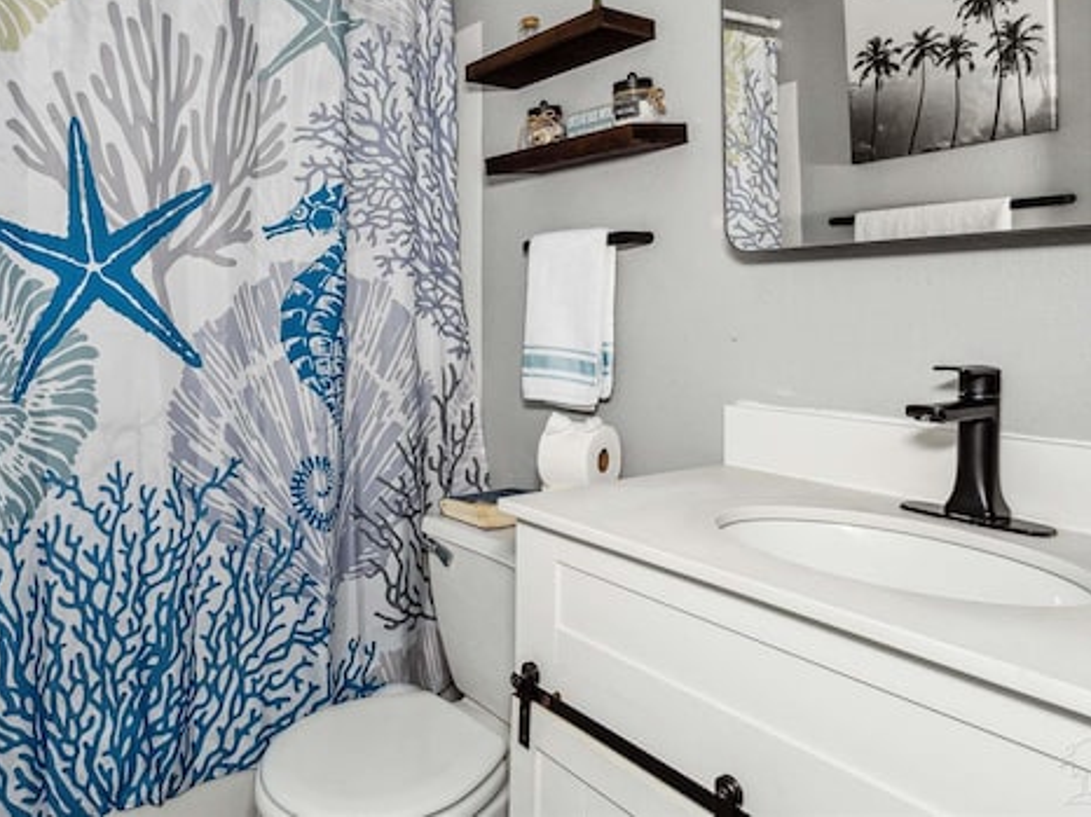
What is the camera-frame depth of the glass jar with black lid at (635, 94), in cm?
154.6
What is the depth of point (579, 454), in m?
1.588
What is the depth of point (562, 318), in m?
1.692
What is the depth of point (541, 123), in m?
1.800
